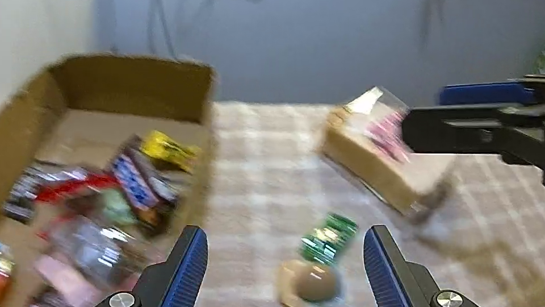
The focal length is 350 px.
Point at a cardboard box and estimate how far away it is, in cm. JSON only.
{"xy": [79, 107], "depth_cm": 30.6}
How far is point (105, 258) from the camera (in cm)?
17.7
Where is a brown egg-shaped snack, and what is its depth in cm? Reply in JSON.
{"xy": [315, 284], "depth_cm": 20.4}
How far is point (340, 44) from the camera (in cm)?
75.9
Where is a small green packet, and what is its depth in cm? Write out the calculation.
Position in the image: (322, 245)
Opposite edges: (314, 229), (343, 250)
Size in the image = √((343 − 314)² + (250 − 229)²) = 36 px
Actual size ≈ 2.6 cm
Distance from the camera = focal length × actual size / size in the image = 350 × 2.6 / 36 = 25.3 cm
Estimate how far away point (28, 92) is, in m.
0.241
